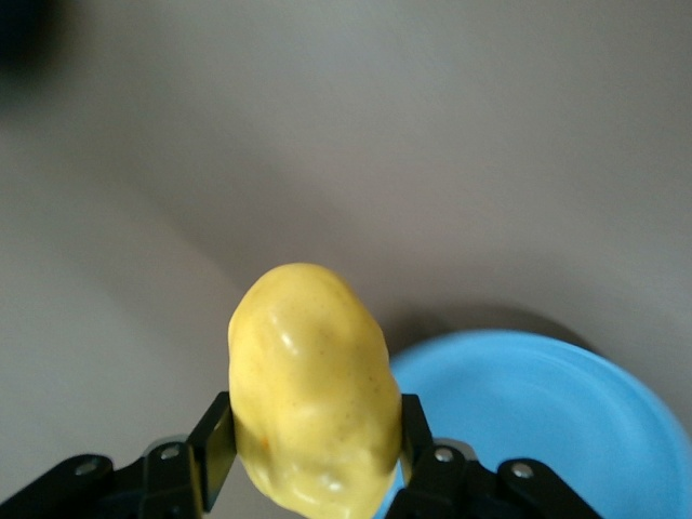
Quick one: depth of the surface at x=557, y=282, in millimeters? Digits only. 245
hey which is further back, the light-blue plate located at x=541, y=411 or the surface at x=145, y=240 surface at x=145, y=240
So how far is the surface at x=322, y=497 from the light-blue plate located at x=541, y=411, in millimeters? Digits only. 180
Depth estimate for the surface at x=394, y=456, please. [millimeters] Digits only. 130
